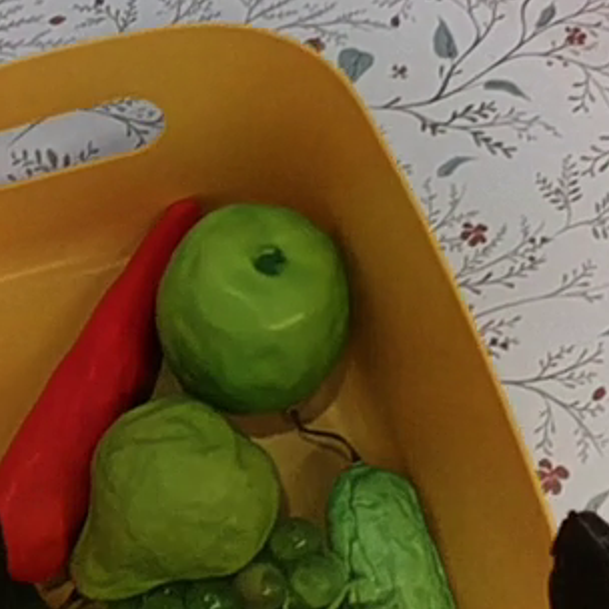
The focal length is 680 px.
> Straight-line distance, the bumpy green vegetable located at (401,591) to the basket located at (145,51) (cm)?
approx. 21.1 cm
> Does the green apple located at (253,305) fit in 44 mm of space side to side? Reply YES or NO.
NO
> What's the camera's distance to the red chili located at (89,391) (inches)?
approx. 9.7 in
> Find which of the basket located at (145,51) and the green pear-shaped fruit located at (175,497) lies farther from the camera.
the basket
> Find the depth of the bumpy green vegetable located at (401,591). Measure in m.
approx. 0.214 m
